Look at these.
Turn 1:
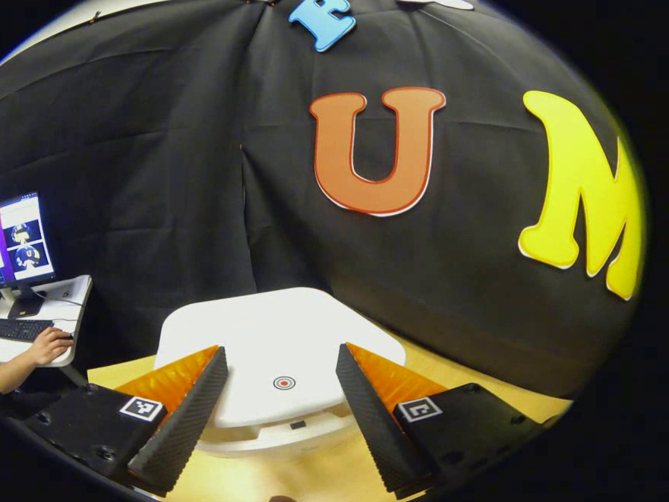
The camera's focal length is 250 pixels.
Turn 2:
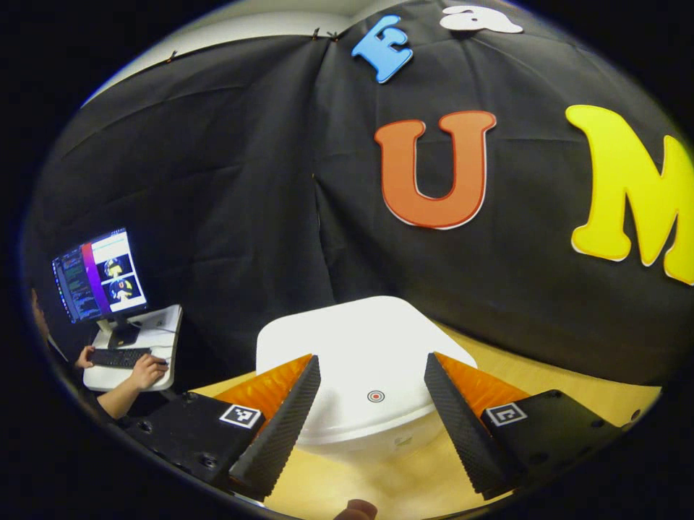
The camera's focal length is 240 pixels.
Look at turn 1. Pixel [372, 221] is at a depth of 46 cm.
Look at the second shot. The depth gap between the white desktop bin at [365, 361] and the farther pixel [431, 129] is 21 cm.
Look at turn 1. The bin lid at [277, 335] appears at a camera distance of 20 cm.
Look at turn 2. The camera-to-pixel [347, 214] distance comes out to 66 cm.
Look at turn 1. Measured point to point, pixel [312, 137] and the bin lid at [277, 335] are 48 cm apart.
